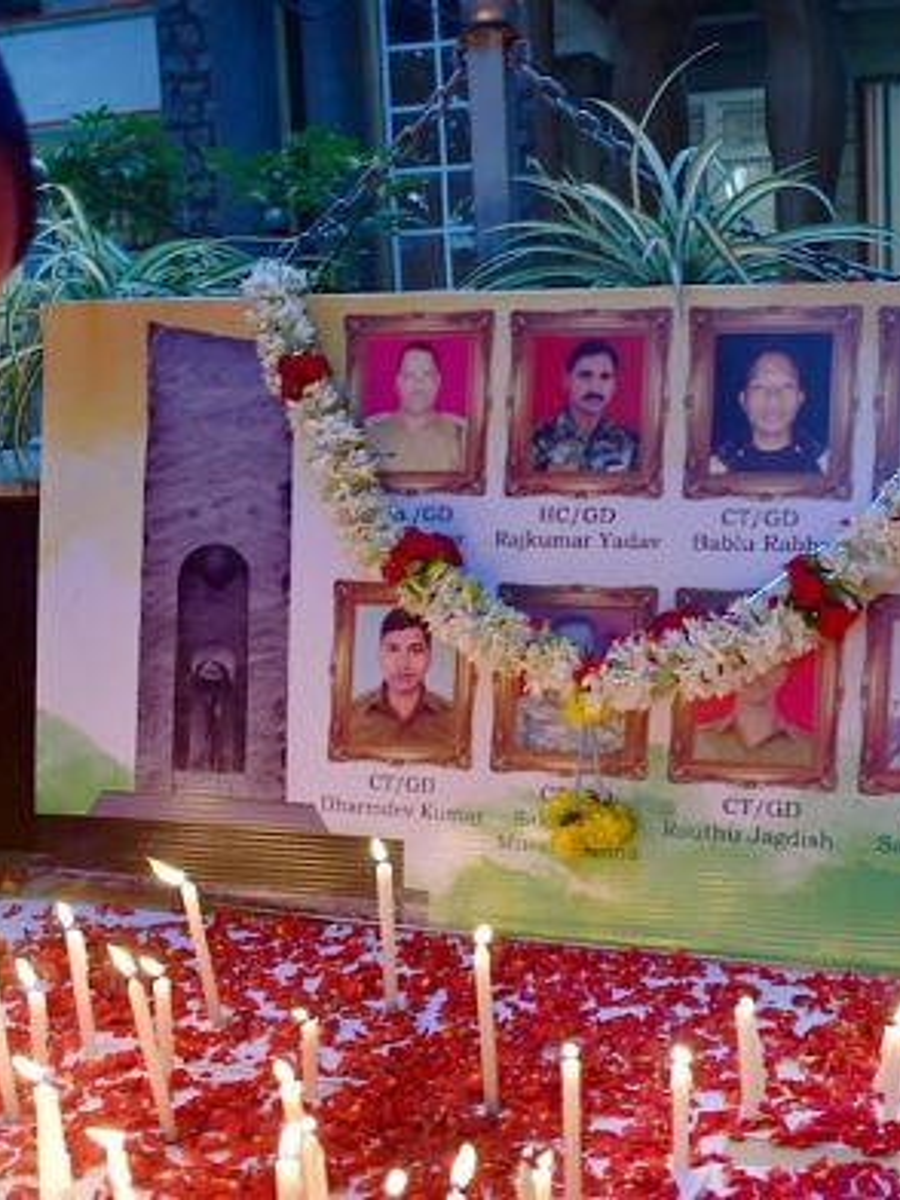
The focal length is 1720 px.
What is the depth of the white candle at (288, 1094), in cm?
167.3
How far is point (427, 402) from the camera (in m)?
2.469
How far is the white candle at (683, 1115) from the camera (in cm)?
173.0
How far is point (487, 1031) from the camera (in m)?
1.961
